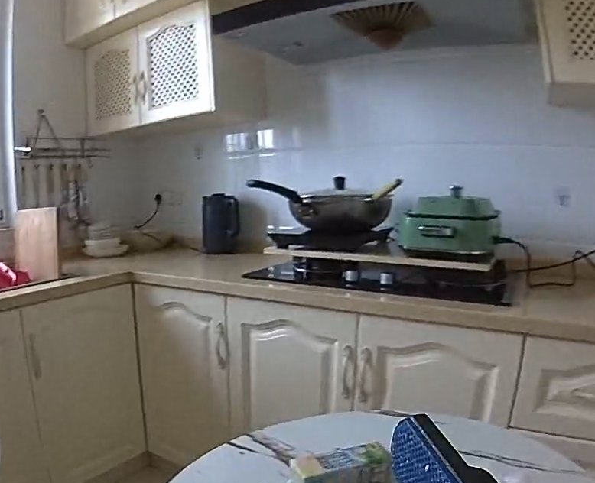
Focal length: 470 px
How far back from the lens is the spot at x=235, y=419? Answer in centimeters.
About 142.7 cm.
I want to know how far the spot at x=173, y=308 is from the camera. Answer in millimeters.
Somewhere near 1498 mm.
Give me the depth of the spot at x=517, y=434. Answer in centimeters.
63.8 cm.
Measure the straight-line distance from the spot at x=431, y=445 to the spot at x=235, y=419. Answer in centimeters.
Around 144.6 cm, point to point.
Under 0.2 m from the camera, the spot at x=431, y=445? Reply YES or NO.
YES.
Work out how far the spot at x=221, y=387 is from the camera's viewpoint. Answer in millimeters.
Close to 1437 mm.
